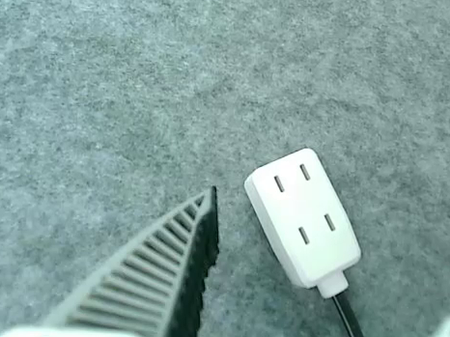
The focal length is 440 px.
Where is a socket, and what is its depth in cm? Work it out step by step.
Location: (302, 217)
Edge pixels: (274, 161), (339, 290)
Size in the image = √((339 - 274)² + (290 - 161)²) = 144 px
True size ≈ 4.6 cm
Distance from the camera = focal length × true size / size in the image = 440 × 4.6 / 144 = 14.1 cm
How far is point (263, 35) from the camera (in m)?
0.17
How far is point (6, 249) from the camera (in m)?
0.14
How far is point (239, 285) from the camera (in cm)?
14.7
